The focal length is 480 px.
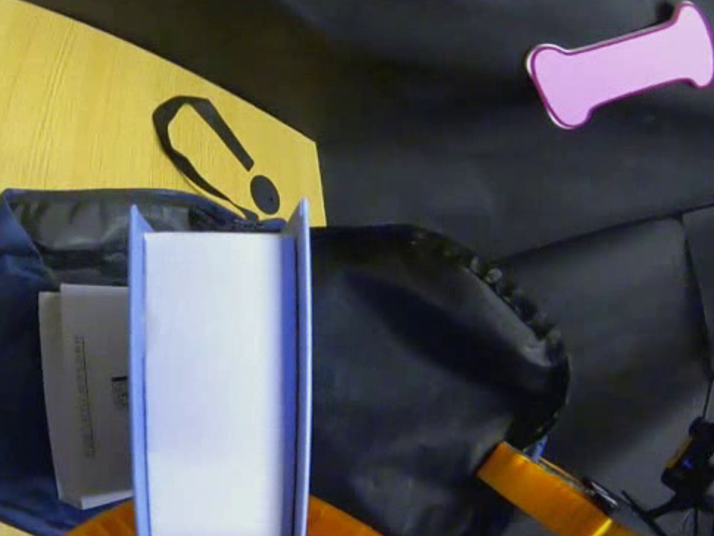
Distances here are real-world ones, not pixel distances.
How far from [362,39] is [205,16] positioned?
0.175 meters

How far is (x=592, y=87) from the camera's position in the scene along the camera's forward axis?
0.485 meters

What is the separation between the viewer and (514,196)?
0.622 m

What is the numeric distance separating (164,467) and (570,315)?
2.600ft

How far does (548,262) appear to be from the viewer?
690 mm

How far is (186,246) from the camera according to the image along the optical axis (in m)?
0.106

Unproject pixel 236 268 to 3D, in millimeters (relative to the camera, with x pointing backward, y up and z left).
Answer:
(-108, 0, 29)

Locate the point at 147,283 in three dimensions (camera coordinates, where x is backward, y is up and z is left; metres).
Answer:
(-0.101, -0.004, 0.049)

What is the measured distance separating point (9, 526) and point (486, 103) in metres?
0.652

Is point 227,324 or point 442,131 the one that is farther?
point 442,131

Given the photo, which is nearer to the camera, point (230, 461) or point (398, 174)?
point (230, 461)

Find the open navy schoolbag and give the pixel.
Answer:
[424, 388]

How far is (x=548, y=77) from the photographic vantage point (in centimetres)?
48.9

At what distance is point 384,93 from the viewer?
551mm

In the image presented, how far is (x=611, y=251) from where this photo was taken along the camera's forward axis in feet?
2.130

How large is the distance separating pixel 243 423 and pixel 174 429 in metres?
0.017

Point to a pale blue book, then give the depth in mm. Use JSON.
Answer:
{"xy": [220, 402], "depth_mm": 101}

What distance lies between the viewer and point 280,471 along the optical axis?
0.333 feet

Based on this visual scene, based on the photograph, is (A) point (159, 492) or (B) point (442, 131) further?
(B) point (442, 131)
